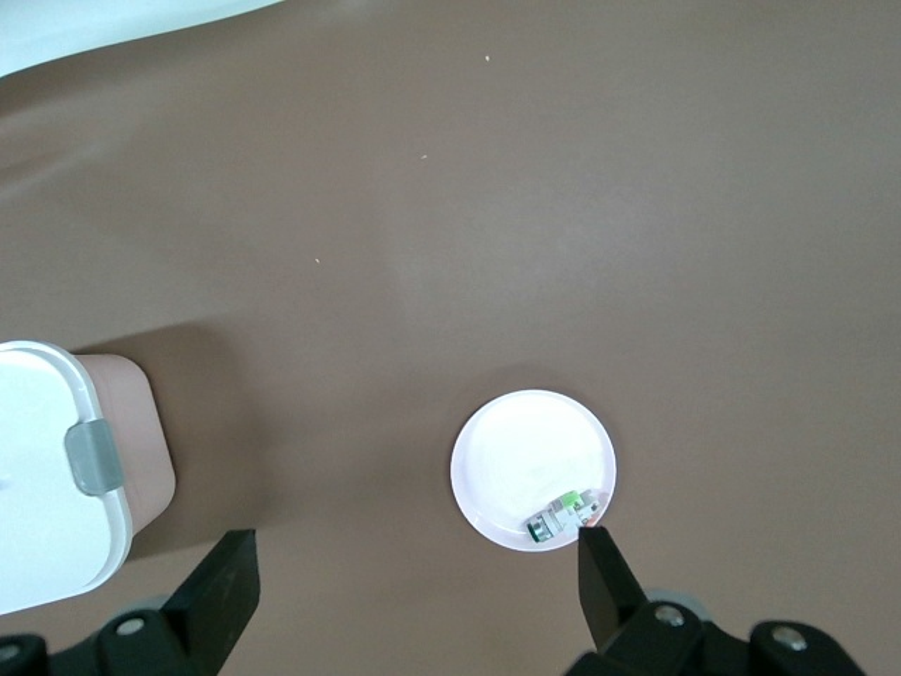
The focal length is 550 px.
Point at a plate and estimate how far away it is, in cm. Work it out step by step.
Location: (532, 447)
Edges: (451, 471), (614, 471)
Span in pixels = 614 - 451 = 163 px
Actual span ≈ 18.4 cm
Distance from the camera = focal length · actual span / span in pixels = 550 · 18.4 / 163 = 62.1 cm
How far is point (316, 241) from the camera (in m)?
0.62
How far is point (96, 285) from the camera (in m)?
0.63
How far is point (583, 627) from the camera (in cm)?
63.7
